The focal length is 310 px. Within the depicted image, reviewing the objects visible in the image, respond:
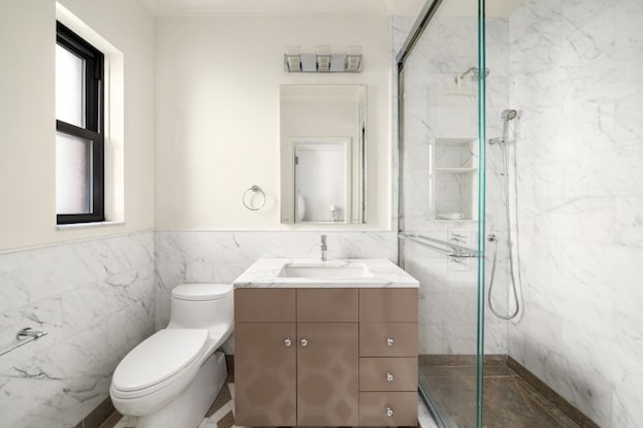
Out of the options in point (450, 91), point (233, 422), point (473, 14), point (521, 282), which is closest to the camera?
point (473, 14)

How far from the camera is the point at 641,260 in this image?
1.33 metres

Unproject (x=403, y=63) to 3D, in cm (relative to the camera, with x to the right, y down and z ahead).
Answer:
(54, -100, 205)

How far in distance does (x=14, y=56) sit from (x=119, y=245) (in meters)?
1.00

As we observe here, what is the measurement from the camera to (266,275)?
163 centimetres

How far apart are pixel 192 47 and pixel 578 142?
2.44 metres

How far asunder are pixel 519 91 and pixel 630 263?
3.73ft

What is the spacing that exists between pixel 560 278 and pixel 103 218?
8.79 feet

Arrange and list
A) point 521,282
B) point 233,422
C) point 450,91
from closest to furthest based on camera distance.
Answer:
1. point 450,91
2. point 233,422
3. point 521,282

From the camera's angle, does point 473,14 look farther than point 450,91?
No

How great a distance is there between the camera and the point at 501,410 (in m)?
1.60

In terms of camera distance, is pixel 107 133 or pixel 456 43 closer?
pixel 456 43

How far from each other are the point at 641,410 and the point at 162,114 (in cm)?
302

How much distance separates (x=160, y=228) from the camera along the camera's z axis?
7.11 ft

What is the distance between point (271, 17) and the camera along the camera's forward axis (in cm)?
213

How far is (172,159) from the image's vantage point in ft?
7.07

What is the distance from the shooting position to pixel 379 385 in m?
1.51

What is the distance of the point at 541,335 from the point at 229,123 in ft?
7.83

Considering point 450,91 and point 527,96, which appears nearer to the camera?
point 450,91

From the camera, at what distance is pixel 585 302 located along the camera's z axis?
161cm

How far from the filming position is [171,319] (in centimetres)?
194

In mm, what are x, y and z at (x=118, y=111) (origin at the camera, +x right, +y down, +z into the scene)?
(-1207, -606, 1842)

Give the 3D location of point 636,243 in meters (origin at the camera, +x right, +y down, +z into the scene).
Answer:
(1.38, 0.13, 1.36)
